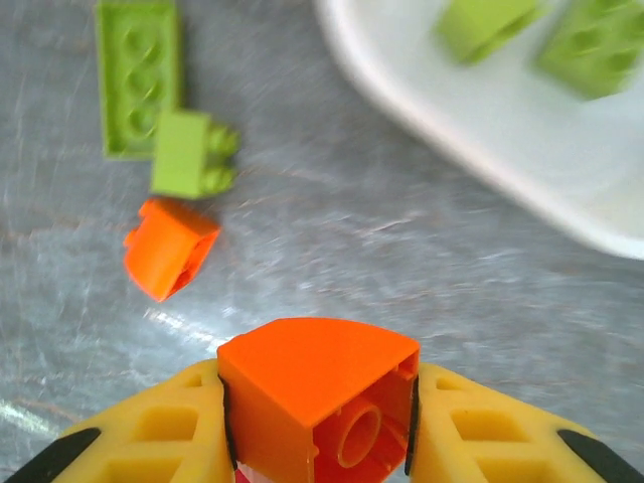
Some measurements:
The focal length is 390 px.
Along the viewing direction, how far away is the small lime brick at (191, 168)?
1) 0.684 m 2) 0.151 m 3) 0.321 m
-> 2) 0.151 m
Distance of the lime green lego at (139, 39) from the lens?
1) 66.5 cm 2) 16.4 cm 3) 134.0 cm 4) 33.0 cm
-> 2) 16.4 cm
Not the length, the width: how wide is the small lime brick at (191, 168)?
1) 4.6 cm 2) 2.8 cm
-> 2) 2.8 cm
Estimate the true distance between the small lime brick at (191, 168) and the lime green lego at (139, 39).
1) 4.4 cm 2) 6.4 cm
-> 2) 6.4 cm
